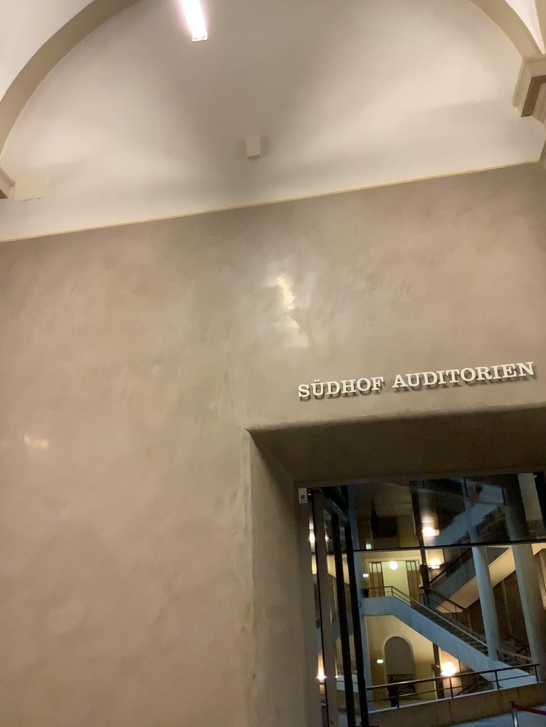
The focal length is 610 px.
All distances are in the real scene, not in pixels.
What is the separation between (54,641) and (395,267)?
269cm

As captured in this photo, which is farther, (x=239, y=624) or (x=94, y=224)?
(x=94, y=224)

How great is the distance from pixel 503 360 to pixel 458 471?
796 millimetres

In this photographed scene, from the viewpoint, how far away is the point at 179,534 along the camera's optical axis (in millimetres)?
3115

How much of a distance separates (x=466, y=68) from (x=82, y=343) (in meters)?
3.04

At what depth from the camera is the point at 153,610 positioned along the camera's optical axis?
9.82 ft

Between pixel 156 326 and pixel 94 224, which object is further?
pixel 94 224

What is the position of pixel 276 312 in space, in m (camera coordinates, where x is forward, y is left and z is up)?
(3.53, -0.02, 0.25)

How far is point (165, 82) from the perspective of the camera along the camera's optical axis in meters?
4.45

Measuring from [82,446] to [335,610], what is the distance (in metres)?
1.78

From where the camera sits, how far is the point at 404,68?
4.07 m

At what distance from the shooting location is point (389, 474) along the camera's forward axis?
361 cm

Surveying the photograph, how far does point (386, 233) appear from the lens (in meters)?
3.60

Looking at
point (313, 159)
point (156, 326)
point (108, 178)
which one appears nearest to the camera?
point (156, 326)

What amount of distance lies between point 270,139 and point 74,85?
68.4 inches

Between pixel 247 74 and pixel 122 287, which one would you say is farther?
pixel 247 74

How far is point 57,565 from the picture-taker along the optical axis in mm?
3180

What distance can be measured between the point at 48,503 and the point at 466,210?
9.53 feet

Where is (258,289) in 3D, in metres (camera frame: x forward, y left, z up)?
(3.61, 0.08, 0.39)

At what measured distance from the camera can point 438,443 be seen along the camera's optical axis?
3.34 metres

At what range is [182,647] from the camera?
2.90m

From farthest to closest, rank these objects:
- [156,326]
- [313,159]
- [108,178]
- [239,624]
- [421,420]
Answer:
[108,178] → [313,159] → [156,326] → [421,420] → [239,624]

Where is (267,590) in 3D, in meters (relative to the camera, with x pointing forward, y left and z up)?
(3.14, 0.02, -1.22)
